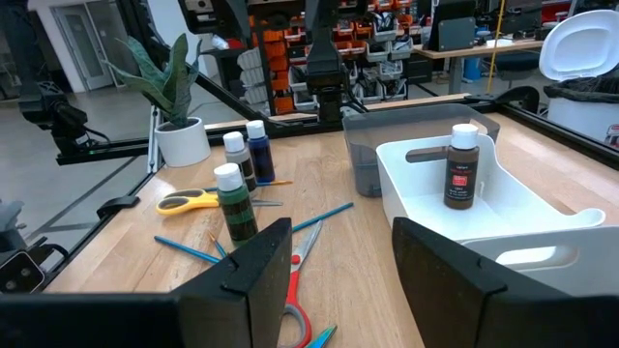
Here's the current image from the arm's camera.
- How much distance separates the camera from the white bin located at 542,217 in feet?
- 0.9 feet
- Where along the depth axis is the spot at 328,94, counting from the camera in feet?
- 2.2 feet
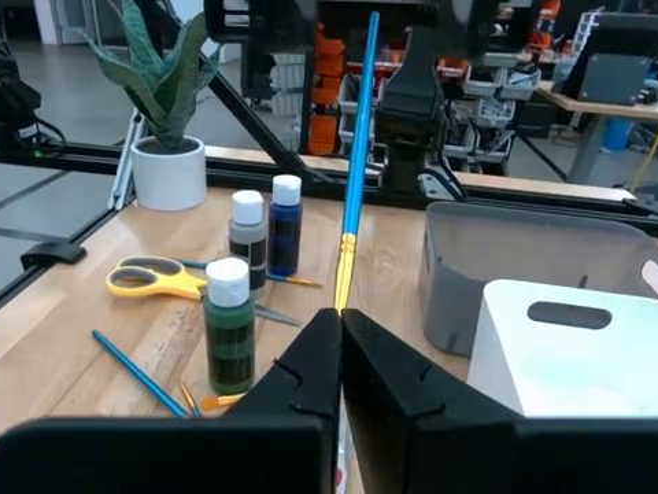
- How much distance separates the camera from the spot at 237,269 in feet?
- 0.9 feet
- Where along the depth axis is the spot at 137,269, counting from the camera in feet?
- 1.3 feet
